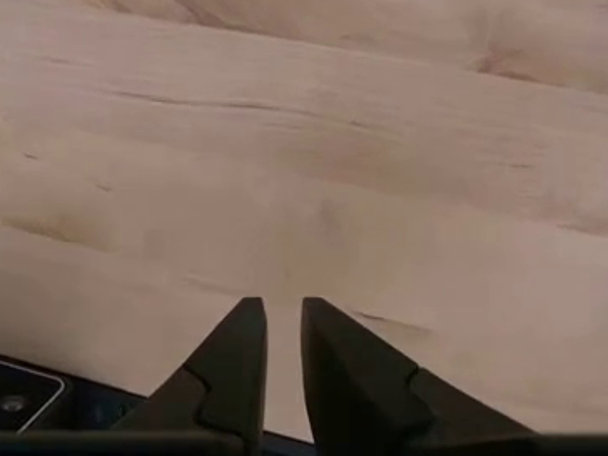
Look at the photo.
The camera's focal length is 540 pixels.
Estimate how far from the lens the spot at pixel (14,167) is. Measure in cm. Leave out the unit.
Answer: 21.0
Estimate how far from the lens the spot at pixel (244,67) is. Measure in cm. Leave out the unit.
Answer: 19.8
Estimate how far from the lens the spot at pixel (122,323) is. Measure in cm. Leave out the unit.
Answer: 21.6
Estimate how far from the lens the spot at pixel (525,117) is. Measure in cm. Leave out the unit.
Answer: 19.4
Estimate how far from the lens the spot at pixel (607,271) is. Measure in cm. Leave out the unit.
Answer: 20.0
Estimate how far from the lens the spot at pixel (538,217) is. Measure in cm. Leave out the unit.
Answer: 19.9
